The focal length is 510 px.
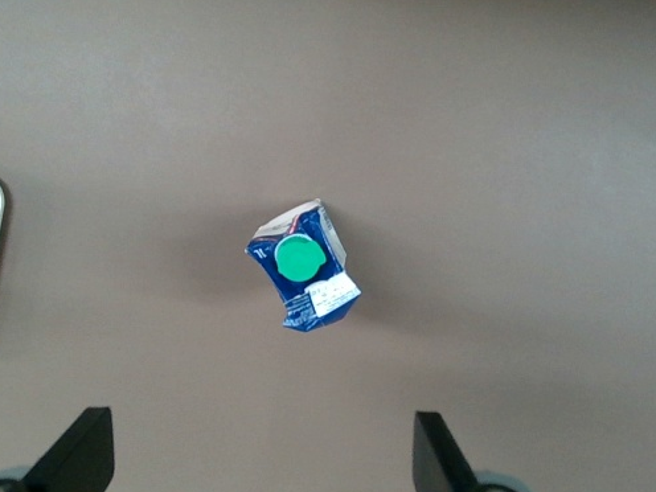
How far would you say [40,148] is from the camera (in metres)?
0.549

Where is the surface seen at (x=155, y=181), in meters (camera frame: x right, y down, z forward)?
(-0.191, -0.071, 0.555)

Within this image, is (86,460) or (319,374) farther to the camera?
(319,374)

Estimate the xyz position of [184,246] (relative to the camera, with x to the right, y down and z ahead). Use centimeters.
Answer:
(-16.1, 0.1, 56.5)

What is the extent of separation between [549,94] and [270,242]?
358 millimetres

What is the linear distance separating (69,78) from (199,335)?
31.8 centimetres

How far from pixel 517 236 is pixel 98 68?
49.1 cm

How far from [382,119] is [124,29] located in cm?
29.4

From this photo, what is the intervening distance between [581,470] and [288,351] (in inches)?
14.28

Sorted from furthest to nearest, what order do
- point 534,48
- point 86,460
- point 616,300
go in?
1. point 616,300
2. point 534,48
3. point 86,460

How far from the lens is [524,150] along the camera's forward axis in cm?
55.4

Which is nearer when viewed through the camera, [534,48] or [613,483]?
[534,48]

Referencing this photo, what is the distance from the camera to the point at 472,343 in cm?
58.2

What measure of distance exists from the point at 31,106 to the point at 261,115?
256mm

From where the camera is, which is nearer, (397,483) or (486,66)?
(486,66)

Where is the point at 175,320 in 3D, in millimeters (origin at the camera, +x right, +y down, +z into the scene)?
(-174, 85, 576)

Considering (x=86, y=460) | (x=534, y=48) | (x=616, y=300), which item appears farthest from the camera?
(x=616, y=300)

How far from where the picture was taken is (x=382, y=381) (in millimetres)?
587

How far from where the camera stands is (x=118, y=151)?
0.550 metres

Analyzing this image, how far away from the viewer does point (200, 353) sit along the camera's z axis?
581mm

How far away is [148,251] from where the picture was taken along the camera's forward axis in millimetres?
565

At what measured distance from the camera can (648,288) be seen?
1.887 ft

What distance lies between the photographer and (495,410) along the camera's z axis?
0.592m
